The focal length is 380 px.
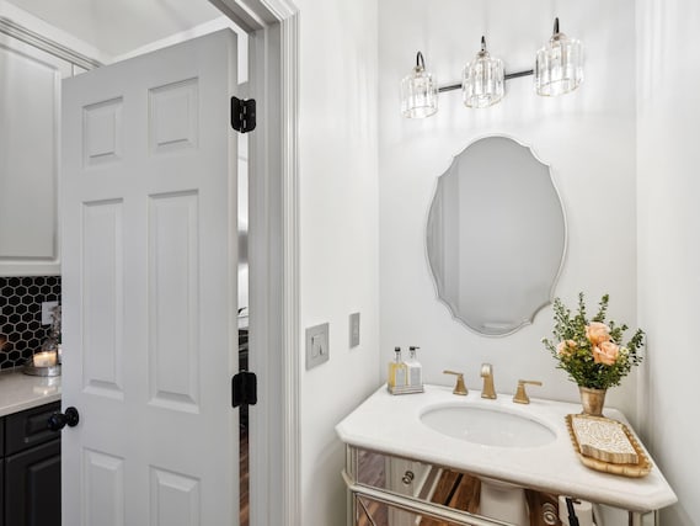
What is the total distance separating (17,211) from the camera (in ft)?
5.69

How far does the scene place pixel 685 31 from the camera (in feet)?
2.80

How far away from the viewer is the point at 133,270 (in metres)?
1.17

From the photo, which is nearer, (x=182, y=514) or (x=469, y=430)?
(x=182, y=514)

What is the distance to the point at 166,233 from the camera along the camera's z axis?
112cm

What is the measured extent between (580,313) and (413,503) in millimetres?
829

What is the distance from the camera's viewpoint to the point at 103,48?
81.4 inches

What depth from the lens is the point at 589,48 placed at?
4.46 feet

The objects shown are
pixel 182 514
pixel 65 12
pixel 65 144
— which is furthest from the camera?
pixel 65 12

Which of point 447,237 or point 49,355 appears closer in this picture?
point 447,237

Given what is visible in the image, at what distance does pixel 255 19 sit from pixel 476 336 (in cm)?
132

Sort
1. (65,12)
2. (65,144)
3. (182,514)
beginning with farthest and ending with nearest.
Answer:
(65,12), (65,144), (182,514)

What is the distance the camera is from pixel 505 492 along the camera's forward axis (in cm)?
96

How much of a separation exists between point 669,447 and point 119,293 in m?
1.61

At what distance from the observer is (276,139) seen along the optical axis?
1.03 meters

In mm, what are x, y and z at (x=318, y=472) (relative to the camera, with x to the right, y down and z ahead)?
(-98, 646, 1165)

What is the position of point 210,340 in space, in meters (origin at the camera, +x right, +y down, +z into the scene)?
(-0.39, 0.22, 1.05)

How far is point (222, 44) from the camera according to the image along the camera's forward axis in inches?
41.2

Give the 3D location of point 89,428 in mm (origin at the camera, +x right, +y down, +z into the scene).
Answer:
(-869, 549, 1264)

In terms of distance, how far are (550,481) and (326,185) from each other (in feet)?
3.33

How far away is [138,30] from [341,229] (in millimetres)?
1699

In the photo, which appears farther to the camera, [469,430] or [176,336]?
[469,430]

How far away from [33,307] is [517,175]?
2.54 metres
